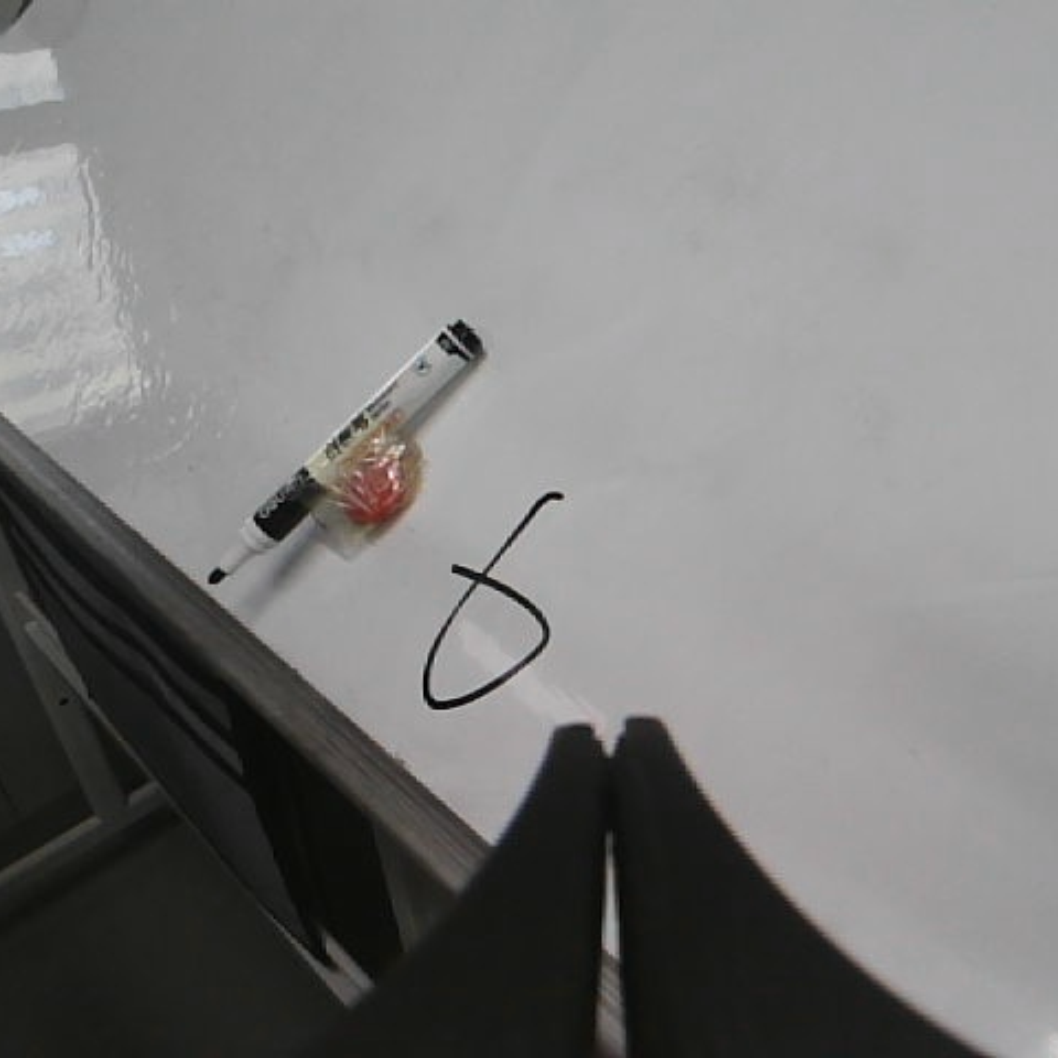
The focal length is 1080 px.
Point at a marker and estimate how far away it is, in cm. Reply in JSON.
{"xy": [455, 351], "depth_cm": 40.5}
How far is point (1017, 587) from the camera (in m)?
0.284
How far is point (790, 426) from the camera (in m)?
0.334
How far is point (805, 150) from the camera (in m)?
0.363
